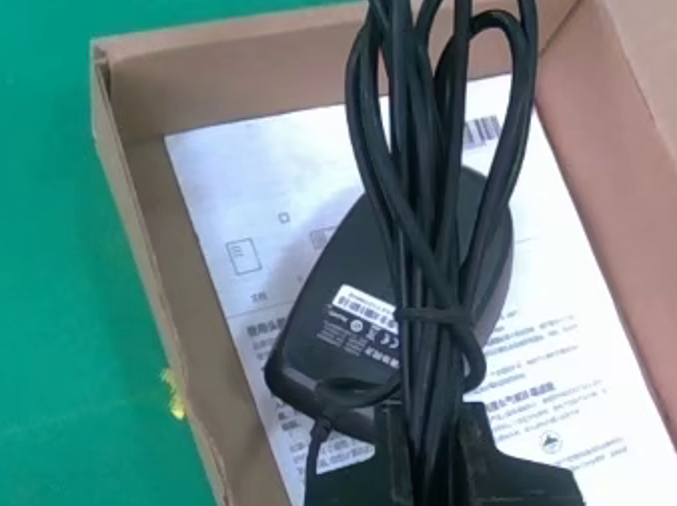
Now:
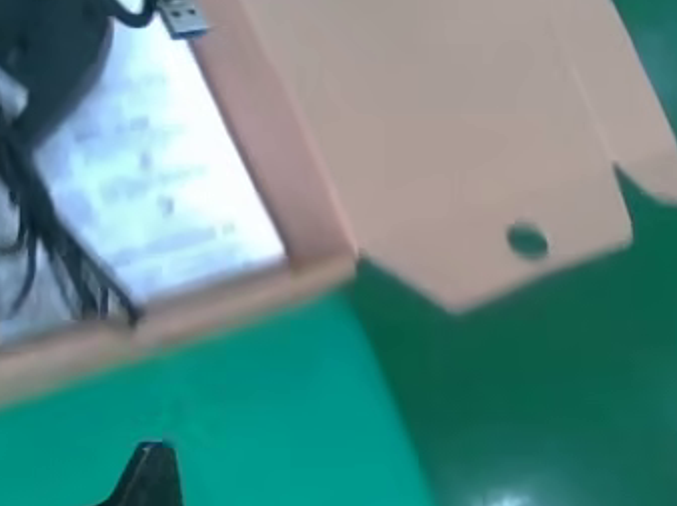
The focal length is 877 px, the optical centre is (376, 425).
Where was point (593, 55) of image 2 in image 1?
out of view
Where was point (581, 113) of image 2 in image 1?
out of view
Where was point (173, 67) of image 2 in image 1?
[581, 301]
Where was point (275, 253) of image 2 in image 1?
out of view
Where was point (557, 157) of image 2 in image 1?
out of view
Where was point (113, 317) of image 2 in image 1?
out of view
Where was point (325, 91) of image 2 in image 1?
out of view
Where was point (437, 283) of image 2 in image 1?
out of view
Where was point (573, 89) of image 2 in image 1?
out of view
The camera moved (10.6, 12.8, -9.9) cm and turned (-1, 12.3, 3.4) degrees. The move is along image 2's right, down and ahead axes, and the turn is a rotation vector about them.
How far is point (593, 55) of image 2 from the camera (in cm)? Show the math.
Same point in image 1: out of view, so can't triangulate
Estimated depth ~ 51.1 cm
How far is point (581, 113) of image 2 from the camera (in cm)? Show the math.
Same point in image 1: out of view, so can't triangulate
Estimated depth ~ 49.5 cm
